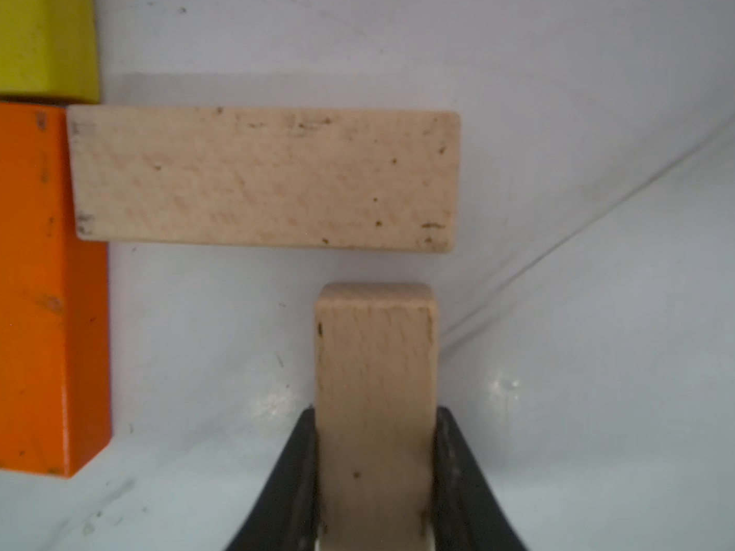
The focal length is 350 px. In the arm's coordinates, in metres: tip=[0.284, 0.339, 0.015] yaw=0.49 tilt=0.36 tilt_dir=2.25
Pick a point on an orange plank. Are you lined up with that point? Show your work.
Orange plank: pixel (25, 286)
Where the gripper would land: (375, 433)
Offset right in the image ≈ -0.084 m
Offset up in the image ≈ 0.039 m
Image right, in the arm's axes = (cos(yaw), sin(yaw)) = (cos(0.49), sin(0.49)) = (0.882, 0.471)
Image up, in the arm's axes = (-sin(yaw), cos(yaw)) = (-0.471, 0.882)
Move = offset right × image right + offset up × image up = -0.084 × (0.882, 0.471) + 0.039 × (-0.471, 0.882) = (-0.092, -0.005) m
Goal = tip + move = (0.284, 0.339) + (-0.092, -0.005) = (0.192, 0.334) m
Length of the move = √((-0.092)² + (-0.005)²) = 0.092 m
Lined up (within 0.02 m)? 0.092 ≥ 0.02, so no
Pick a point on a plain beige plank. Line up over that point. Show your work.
Plain beige plank: pixel (373, 345)
Where the gripper would land: (375, 433)
Offset right in the image ≈ 0.001 m
Offset up in the image ≈ 0.029 m
Image right, in the arm's axes = (cos(yaw), sin(yaw)) = (cos(0.49), sin(0.49)) = (0.882, 0.471)
Image up, in the arm's axes = (-sin(yaw), cos(yaw)) = (-0.471, 0.882)
Move = offset right × image right + offset up × image up = 0.001 × (0.882, 0.471) + 0.029 × (-0.471, 0.882) = (-0.013, 0.026) m
Goal = tip + move = (0.284, 0.339) + (-0.013, 0.026) = (0.271, 0.365) m
Length of the move = √((-0.013)² + 0.026²) = 0.029 m
Lined up to begin with (within 0.02 m)? 0.029 ≥ 0.02, so no
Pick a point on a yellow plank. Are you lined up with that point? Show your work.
Yellow plank: pixel (10, 16)
Where the gripper would land: (375, 433)
Offset right in the image ≈ -0.079 m
Offset up in the image ≈ 0.096 m
Image right, in the arm's axes = (cos(yaw), sin(yaw)) = (cos(0.49), sin(0.49)) = (0.882, 0.471)
Image up, in the arm's axes = (-sin(yaw), cos(yaw)) = (-0.471, 0.882)
Move = offset right × image right + offset up × image up = -0.079 × (0.882, 0.471) + 0.096 × (-0.471, 0.882) = (-0.115, 0.047) m
Goal = tip + move = (0.284, 0.339) + (-0.115, 0.047) = (0.169, 0.386) m
Length of the move = √((-0.115)² + 0.047²) = 0.124 m
Lined up (within 0.02 m)? 0.124 ≥ 0.02, so no
